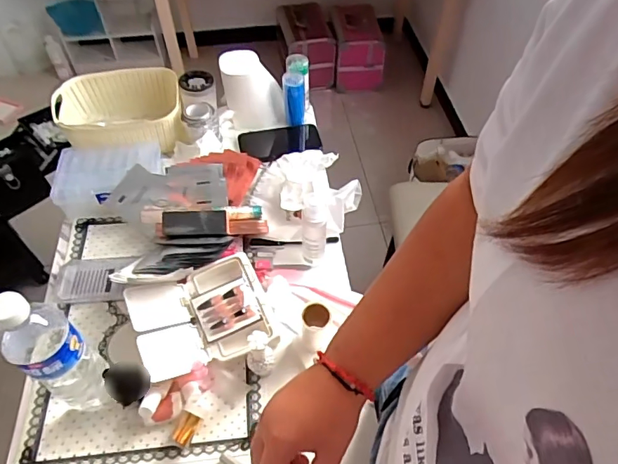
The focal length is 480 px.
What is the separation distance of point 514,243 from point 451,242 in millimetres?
181

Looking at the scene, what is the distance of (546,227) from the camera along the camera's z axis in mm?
217

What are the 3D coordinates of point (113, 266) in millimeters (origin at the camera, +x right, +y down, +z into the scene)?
(-293, 52, 727)

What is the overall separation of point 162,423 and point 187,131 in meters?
0.477

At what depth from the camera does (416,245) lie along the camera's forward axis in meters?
0.427

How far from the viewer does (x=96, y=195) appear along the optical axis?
0.763 meters

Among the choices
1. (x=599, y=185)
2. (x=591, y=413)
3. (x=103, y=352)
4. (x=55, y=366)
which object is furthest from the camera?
(x=103, y=352)

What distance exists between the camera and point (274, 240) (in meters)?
0.748

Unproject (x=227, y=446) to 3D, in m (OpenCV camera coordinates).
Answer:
(-0.098, 0.259, 0.582)

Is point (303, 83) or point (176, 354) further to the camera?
point (303, 83)

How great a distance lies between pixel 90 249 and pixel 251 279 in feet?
0.912

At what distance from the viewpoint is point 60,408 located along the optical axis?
60.8cm

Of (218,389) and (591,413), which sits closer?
(591,413)

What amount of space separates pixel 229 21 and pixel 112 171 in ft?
5.783

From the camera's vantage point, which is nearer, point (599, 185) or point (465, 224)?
point (599, 185)

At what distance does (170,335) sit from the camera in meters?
0.617

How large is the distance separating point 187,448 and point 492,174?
1.625ft

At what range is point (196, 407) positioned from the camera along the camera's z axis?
593 millimetres

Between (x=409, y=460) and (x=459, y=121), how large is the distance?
1.950 metres

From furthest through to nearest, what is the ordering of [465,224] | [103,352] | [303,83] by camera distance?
[303,83], [103,352], [465,224]

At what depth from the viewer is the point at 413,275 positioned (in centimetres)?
42.3

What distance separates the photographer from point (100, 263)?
72.8 cm

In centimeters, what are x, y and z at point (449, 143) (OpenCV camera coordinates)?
(47.7, -30.2, 161.0)
